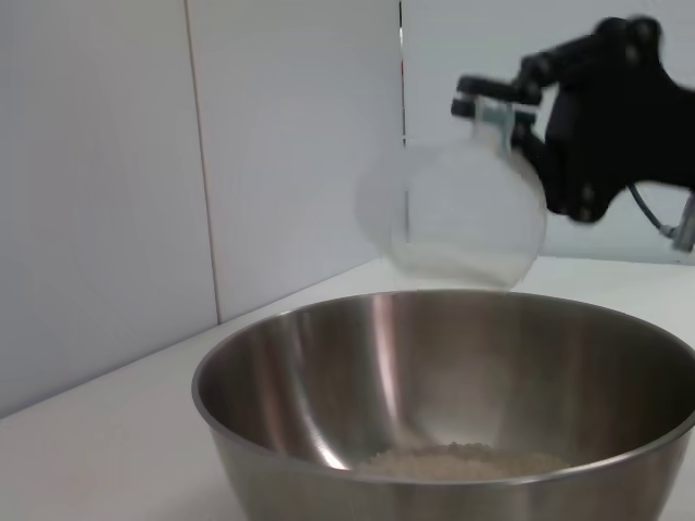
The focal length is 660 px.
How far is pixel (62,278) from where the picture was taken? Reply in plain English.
The camera is 0.516 m from pixel (62,278).
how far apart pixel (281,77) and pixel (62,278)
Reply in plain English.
It comes to 0.325 m.
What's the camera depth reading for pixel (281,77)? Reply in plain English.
Pixel (281,77) sits about 0.711 m away.
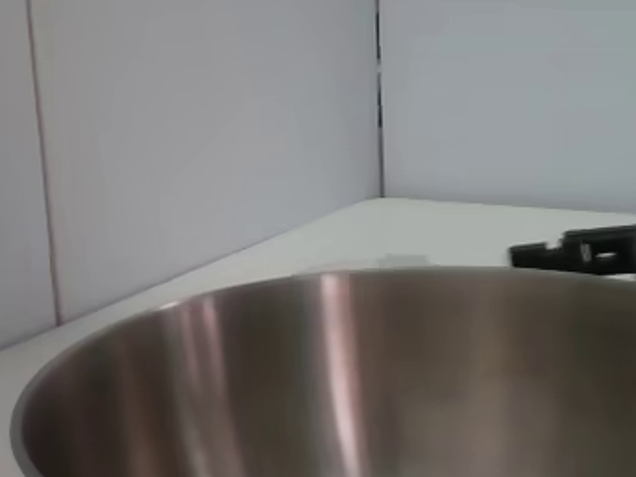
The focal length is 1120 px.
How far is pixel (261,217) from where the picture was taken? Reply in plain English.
The camera is 0.834 m from pixel (261,217).
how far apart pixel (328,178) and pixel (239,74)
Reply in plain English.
It comes to 0.153 m.
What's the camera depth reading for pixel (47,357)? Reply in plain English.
Pixel (47,357) sits about 0.608 m away.
